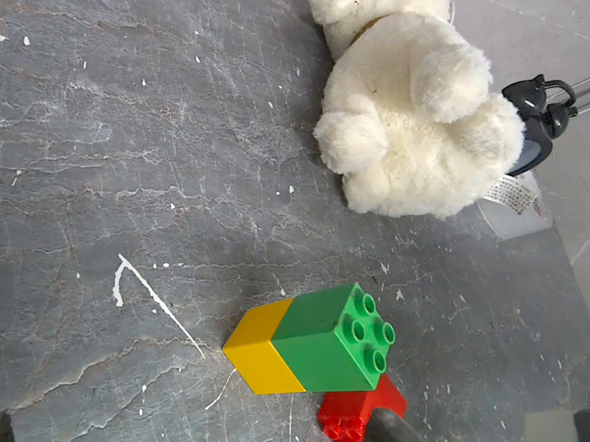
Query: If I drew a straight line from the spot at pixel 520,137 to the spot at pixel 377,259, how long would it be, in cm?
Result: 13.1 cm.
Query: Ranking the spot at pixel 497,412 and the spot at pixel 520,137 by distance from the camera, which comes out farther?
Result: The spot at pixel 497,412.
Query: The spot at pixel 182,385 is how far from the camera, in cm?
Result: 21.3 cm.
Query: what's the real distance the spot at pixel 138,186 to the spot at pixel 575,176
In cm, please.
Result: 85.4 cm.
Query: what depth is the spot at pixel 377,259 at
In cm, please.
Result: 38.6 cm.
